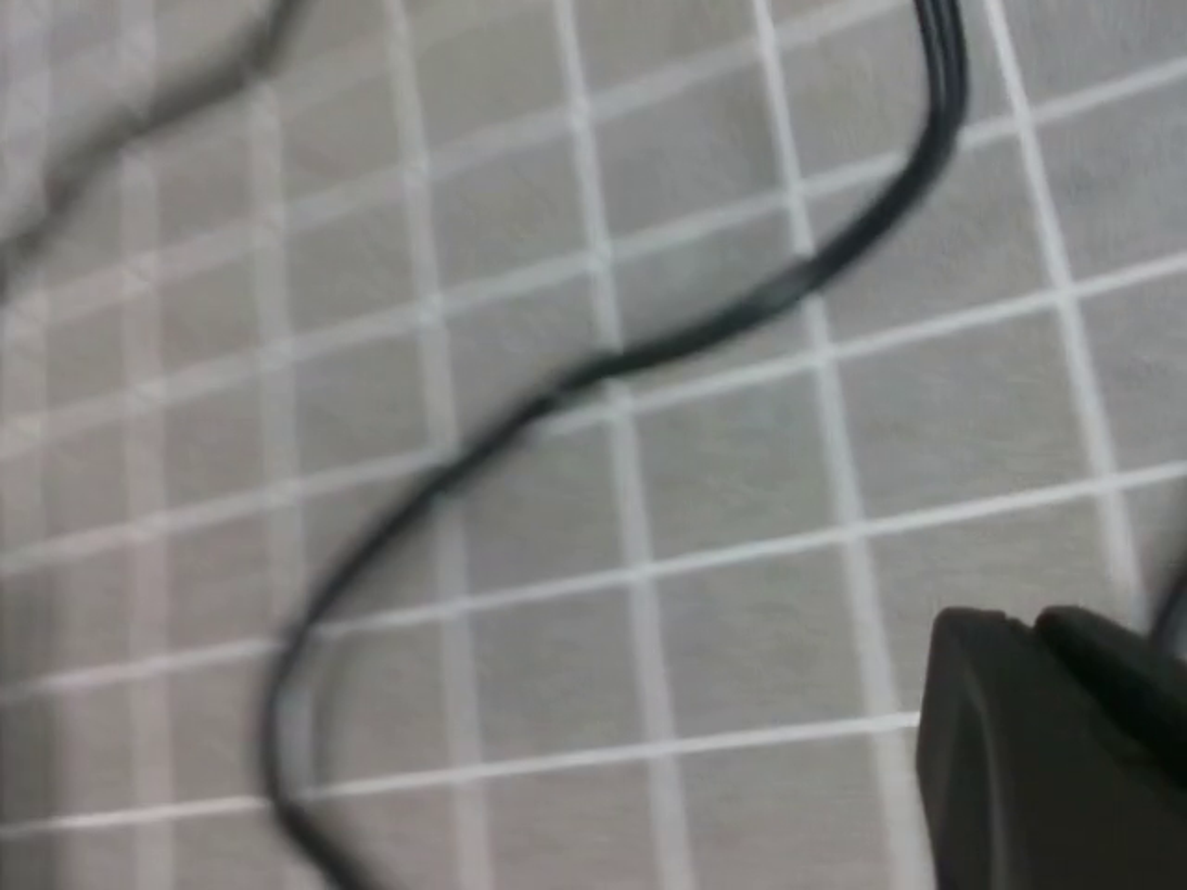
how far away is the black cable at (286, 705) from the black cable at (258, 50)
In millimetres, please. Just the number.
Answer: 190
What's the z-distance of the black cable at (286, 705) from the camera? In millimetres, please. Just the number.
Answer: 291
